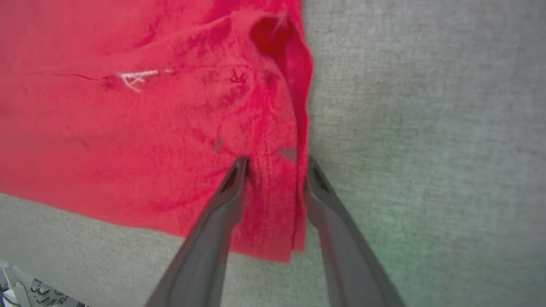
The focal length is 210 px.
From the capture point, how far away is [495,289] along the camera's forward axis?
6.9 cm

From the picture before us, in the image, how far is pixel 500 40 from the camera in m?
0.065
